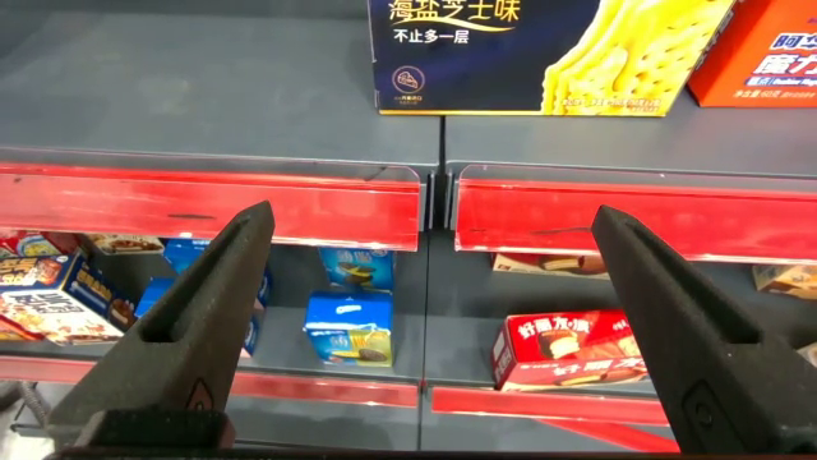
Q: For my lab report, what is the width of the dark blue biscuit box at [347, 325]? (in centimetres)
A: roughly 9.9 cm
